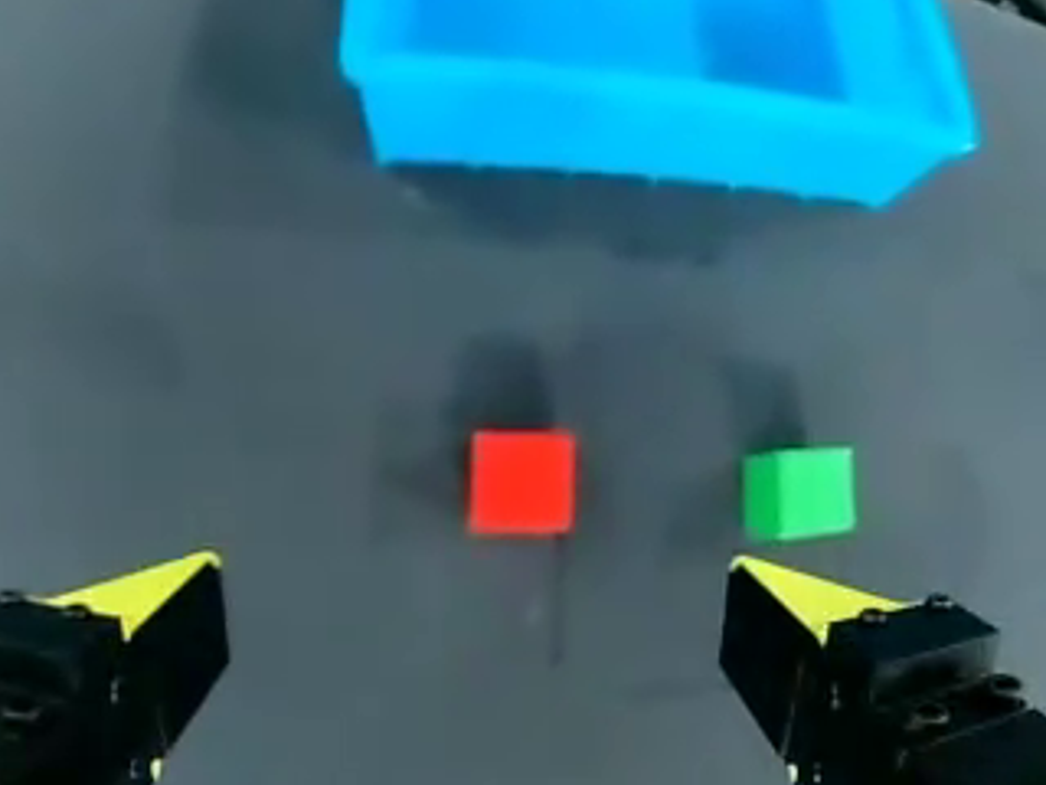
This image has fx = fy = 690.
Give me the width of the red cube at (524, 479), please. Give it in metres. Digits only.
0.033
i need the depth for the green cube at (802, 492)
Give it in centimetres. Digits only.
20.7
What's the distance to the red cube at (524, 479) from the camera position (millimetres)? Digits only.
205
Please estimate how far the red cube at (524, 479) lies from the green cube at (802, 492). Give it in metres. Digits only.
0.095
